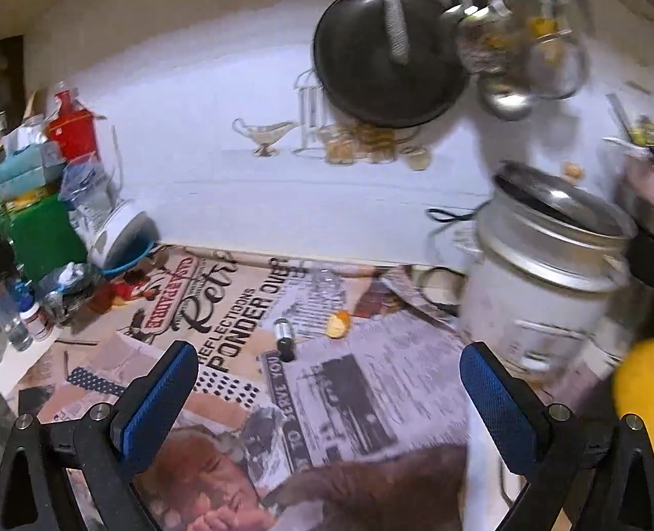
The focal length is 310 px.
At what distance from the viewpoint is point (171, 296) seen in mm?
587

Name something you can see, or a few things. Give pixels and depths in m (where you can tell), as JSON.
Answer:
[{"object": "small dark-and-white cylinder", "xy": [285, 340], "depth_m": 0.487}, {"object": "yellow-orange food scrap", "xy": [338, 325], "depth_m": 0.516}, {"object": "clear plastic bottle", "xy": [328, 280]}, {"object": "white rice cooker", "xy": [539, 277], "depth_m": 0.311}, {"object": "newspaper-print cloth", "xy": [361, 394], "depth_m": 0.401}]

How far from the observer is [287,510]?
26.1cm

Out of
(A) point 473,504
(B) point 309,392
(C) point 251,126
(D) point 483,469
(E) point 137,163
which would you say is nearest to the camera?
(A) point 473,504

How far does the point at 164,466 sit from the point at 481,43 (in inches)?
27.71

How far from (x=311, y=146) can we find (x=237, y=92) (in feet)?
0.583

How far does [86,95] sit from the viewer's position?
0.537m

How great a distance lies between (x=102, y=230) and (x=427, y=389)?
0.675m

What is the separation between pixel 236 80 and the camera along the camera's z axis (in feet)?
1.597

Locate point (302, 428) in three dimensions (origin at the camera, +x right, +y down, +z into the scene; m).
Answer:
(-0.031, 0.206, 0.357)

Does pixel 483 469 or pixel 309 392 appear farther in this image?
pixel 309 392

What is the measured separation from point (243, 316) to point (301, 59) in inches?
18.33

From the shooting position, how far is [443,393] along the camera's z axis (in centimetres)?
39.2

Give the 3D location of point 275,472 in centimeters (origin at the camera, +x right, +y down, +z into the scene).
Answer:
(-6.0, 24.2, 30.3)

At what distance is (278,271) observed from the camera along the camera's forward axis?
26.01 inches

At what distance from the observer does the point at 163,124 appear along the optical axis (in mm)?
557

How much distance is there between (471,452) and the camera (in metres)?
0.307

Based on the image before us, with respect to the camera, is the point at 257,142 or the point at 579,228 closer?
the point at 579,228
